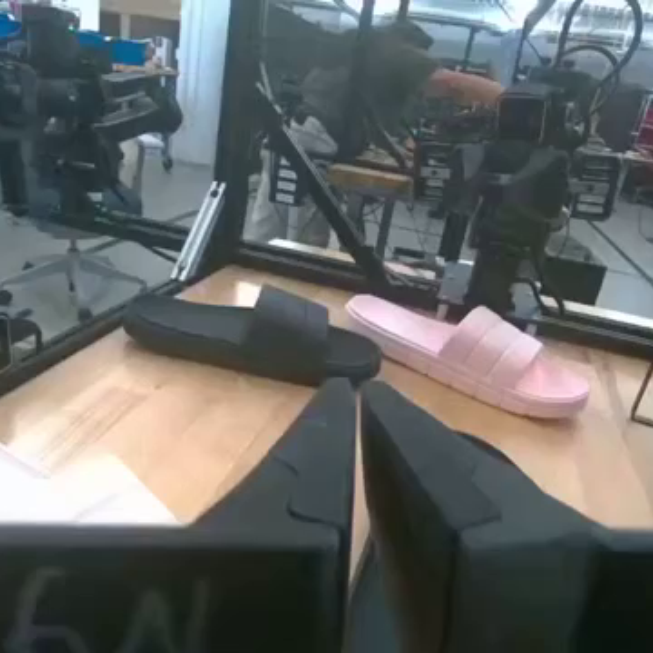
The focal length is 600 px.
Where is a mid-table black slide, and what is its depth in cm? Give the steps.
Position in the image: (274, 341)
Endpoints: (133, 302), (379, 356)
Span in pixels = sqrt((379 - 133)^2 + (356 - 302)^2) = 252 px
True span ≈ 23.1 cm
Distance = focal length * true span / span in pixels = 600 * 23.1 / 252 = 55.0 cm
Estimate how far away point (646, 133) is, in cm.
403.3
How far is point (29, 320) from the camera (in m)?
0.477
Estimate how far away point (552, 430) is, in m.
0.501
